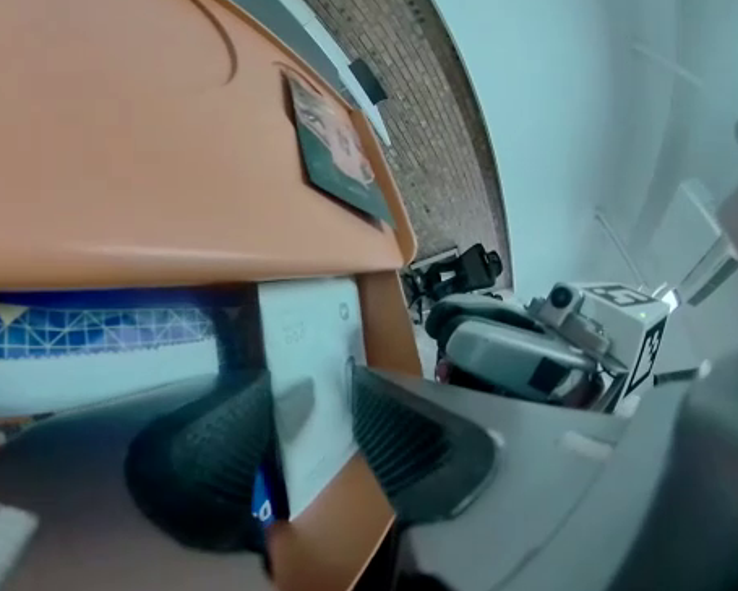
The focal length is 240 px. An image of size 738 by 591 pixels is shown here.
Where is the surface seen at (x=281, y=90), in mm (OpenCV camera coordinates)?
(-36, -94, 83)

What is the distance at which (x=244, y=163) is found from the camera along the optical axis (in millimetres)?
56

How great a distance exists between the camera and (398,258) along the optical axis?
161 mm

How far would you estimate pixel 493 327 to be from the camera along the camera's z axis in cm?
12.7

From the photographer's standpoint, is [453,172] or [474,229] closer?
[453,172]

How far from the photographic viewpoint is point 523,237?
2.791 metres

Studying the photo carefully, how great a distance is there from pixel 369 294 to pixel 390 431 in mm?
106

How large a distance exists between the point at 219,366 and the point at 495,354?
12.8cm

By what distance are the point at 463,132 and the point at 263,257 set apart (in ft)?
7.130

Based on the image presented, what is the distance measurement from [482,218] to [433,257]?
77.1cm

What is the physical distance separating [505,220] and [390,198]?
289.1 cm

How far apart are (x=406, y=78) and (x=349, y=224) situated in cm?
182.1

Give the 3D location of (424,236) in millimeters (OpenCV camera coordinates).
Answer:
(636, -652, 2771)

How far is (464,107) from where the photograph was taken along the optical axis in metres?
1.488

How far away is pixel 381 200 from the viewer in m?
0.149

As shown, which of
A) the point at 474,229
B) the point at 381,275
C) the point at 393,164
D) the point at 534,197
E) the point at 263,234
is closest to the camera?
the point at 263,234

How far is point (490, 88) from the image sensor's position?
127.4 centimetres

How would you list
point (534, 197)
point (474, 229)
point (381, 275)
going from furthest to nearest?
point (474, 229), point (534, 197), point (381, 275)

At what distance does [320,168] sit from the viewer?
0.090 meters

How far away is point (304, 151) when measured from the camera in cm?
8.2

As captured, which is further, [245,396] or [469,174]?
[469,174]

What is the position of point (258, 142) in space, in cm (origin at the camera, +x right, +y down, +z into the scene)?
(-3.4, -4.9, 6.3)
